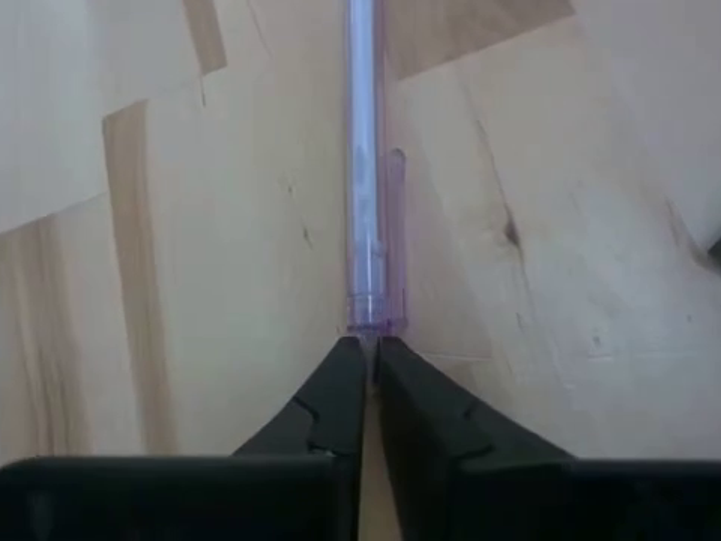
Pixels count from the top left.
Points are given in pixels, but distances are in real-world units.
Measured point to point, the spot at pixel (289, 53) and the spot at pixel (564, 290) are 3 inches apart.
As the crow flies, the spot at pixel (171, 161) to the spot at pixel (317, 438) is 3 inches.
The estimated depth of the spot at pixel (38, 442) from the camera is 4 inches.
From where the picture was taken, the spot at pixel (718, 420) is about 3 inches away.
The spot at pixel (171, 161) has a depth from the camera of 4 inches.
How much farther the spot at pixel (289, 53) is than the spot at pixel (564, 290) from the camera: 1 inch.
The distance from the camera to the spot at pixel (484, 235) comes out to 4 inches.
